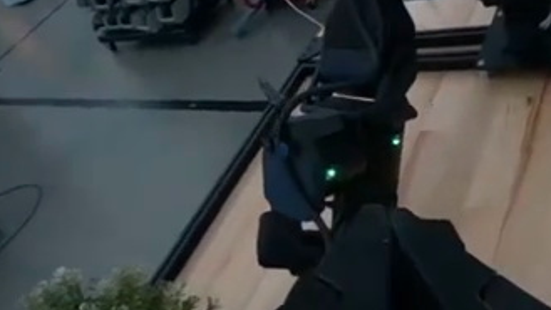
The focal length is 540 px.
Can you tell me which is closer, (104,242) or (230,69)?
(104,242)

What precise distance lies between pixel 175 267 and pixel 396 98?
0.41 m

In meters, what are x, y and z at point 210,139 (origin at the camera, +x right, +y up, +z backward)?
(-0.295, 0.071, -2.567)

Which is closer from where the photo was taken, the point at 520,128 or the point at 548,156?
the point at 548,156

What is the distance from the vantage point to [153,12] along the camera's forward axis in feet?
10.96

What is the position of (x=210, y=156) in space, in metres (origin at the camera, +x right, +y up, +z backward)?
(-0.283, -0.007, -2.469)

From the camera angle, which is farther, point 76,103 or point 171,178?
point 76,103

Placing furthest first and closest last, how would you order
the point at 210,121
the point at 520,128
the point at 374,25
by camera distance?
the point at 210,121
the point at 520,128
the point at 374,25

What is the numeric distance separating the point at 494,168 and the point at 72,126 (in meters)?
3.11

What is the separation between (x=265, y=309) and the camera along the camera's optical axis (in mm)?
616

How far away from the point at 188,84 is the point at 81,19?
2.16 meters

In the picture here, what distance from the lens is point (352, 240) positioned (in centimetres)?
8.9

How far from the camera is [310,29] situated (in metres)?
2.83

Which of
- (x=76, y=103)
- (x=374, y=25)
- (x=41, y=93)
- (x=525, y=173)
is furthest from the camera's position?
(x=41, y=93)

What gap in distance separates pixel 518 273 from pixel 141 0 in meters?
3.14

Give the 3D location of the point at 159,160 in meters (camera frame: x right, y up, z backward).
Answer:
(-0.537, -0.023, -2.640)

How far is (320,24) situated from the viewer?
111.06 inches

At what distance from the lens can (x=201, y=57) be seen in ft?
10.49

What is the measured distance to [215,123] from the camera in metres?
2.64

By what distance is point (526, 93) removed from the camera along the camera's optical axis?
64.6 cm

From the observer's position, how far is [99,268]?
2286 mm

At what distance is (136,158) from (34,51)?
98.30 inches

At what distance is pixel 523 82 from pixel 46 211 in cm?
259.5
